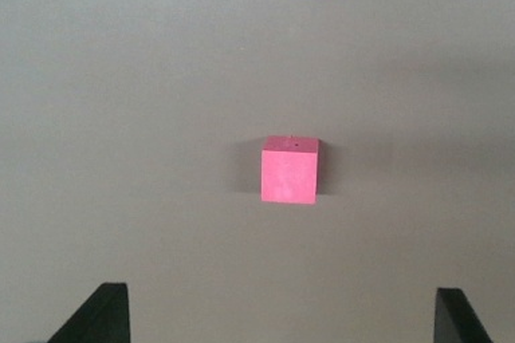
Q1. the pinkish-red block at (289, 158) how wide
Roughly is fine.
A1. 60 millimetres

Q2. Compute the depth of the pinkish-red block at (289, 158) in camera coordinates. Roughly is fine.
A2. 560 millimetres

